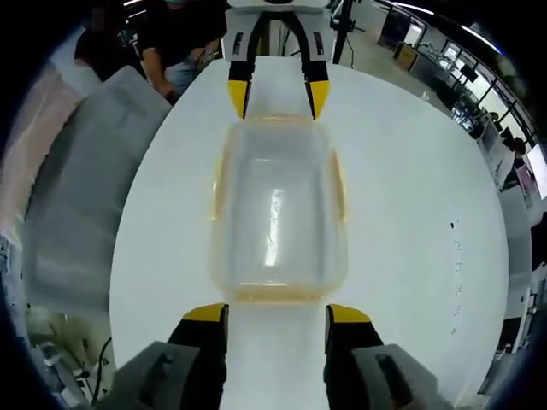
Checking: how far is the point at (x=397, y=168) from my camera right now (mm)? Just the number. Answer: 252
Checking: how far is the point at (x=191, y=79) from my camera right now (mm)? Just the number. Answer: 637
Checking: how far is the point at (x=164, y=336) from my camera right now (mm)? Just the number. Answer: 161
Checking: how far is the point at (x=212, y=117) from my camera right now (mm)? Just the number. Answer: 272
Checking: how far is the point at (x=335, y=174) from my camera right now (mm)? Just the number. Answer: 238
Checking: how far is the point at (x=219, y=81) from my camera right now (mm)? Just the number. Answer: 319
